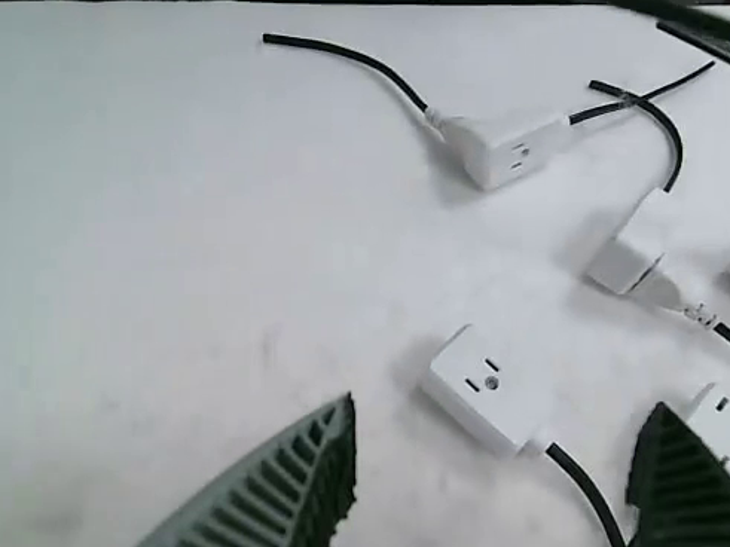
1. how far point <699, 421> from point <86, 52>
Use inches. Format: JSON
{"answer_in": 13.1}
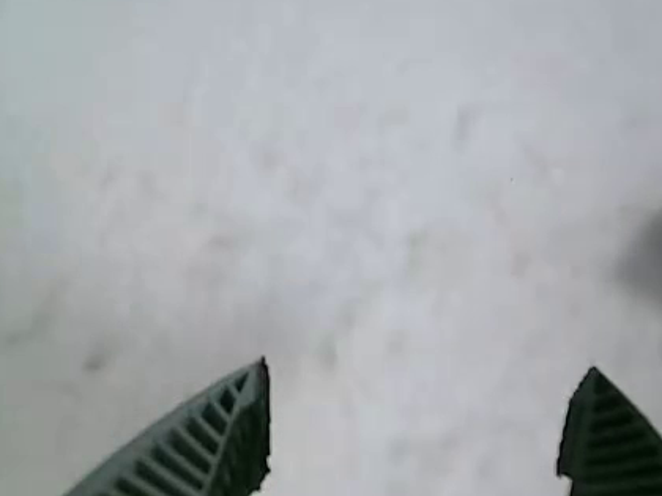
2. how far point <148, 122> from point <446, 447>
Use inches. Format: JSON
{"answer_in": 5.0}
